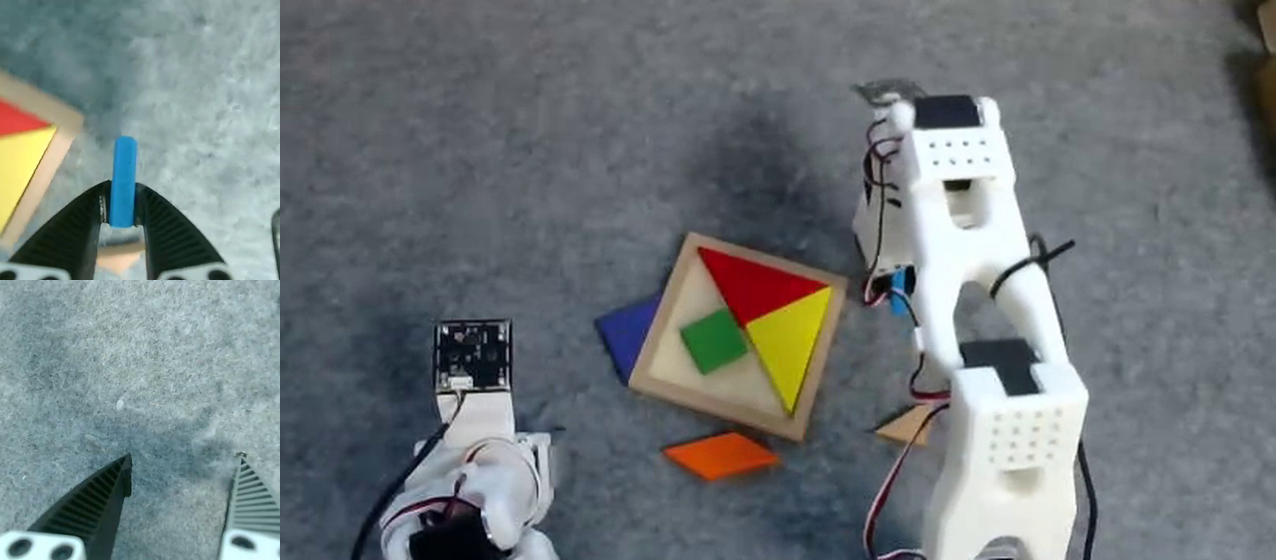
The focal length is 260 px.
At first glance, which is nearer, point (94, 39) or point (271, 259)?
point (94, 39)

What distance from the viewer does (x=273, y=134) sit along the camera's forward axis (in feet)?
0.449

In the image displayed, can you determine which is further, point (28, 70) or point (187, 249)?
point (28, 70)

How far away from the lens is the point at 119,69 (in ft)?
0.403

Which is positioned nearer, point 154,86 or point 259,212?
point 154,86

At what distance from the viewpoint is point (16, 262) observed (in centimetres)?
7.5

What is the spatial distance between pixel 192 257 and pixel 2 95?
0.107m

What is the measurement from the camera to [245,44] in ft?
0.378

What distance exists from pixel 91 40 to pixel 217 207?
0.397 feet

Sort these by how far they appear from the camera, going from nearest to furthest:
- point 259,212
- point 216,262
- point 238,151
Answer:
point 216,262 → point 238,151 → point 259,212

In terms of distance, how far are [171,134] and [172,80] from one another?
29 mm

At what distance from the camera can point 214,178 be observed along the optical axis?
153 mm

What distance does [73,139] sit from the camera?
0.471ft

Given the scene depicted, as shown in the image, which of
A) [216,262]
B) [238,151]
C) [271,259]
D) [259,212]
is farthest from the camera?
[271,259]

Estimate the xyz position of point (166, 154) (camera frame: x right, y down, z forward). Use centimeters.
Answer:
(1.5, 0.8, 14.6)

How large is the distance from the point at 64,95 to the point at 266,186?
124 millimetres

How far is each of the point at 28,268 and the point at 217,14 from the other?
4.50 inches

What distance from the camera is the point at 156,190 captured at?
0.160 m

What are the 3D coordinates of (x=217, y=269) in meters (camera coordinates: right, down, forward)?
(0.022, 0.037, 0.076)

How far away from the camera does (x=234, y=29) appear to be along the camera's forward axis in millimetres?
112

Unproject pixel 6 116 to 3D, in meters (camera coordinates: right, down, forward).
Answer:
(-0.065, -0.012, 0.128)

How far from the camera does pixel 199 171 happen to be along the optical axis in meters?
0.151

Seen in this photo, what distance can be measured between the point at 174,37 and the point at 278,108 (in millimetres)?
61
